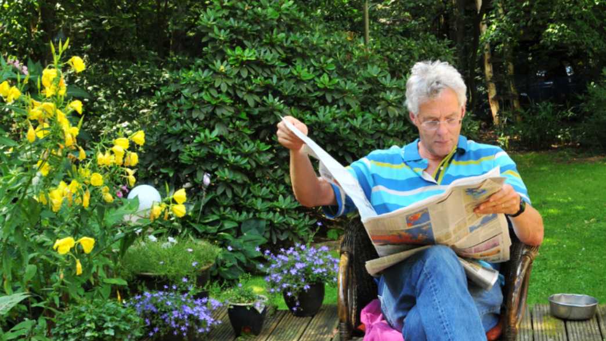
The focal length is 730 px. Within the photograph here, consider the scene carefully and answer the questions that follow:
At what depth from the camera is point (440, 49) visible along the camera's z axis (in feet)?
21.9

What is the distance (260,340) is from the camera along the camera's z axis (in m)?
3.24

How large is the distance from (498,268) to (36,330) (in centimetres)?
164

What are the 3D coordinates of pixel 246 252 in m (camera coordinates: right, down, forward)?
(-0.34, 0.50, 4.39)

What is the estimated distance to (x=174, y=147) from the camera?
4.72m

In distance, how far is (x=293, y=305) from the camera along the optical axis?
11.6ft

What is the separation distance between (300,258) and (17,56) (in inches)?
163

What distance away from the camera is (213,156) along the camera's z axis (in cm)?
473

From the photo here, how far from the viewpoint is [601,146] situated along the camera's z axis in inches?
383

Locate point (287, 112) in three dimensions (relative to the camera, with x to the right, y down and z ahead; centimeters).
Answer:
(-10, -39, 491)

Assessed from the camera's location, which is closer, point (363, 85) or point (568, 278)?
point (568, 278)

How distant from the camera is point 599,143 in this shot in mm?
9719

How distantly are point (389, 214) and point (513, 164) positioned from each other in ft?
2.13

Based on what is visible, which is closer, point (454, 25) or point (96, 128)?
point (96, 128)

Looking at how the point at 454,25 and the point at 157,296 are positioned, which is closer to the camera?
the point at 157,296

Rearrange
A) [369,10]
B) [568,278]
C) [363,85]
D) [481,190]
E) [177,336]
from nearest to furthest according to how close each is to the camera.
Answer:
1. [481,190]
2. [177,336]
3. [568,278]
4. [363,85]
5. [369,10]

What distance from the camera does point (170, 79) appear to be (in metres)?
5.12

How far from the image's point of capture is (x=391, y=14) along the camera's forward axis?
8.97 metres

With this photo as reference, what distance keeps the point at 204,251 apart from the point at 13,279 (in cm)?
133

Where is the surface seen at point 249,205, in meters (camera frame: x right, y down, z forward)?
(-0.34, 0.22, 4.63)

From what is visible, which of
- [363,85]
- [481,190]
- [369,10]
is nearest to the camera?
[481,190]

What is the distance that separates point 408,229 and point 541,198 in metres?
5.50

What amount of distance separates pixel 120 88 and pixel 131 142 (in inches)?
34.2
